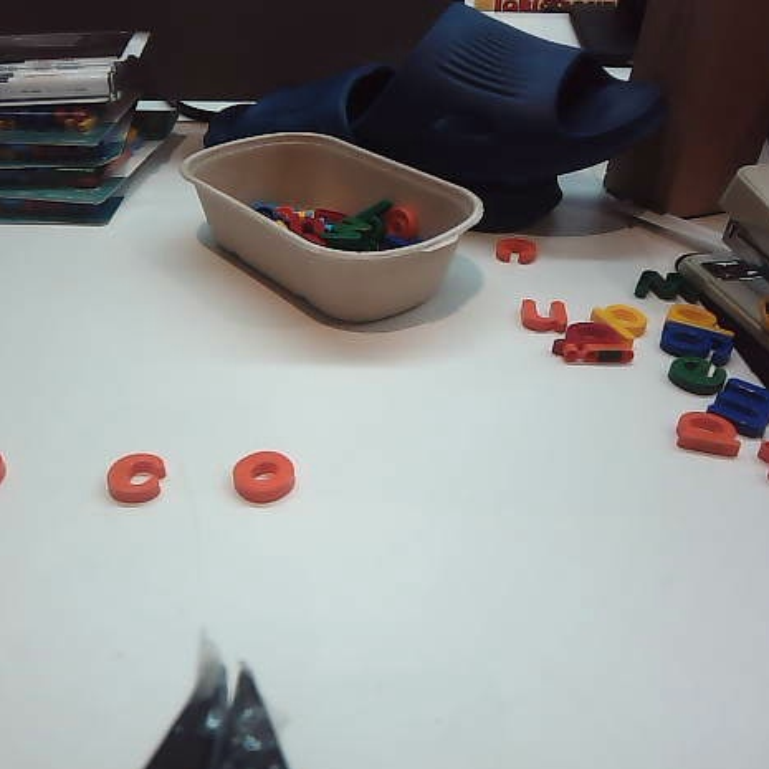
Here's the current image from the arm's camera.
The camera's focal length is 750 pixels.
Query: I need to know whether the stapler at (761, 285) is less than 100 centimetres from the hand's fingertips.
[A] No
[B] Yes
Result: [B] Yes
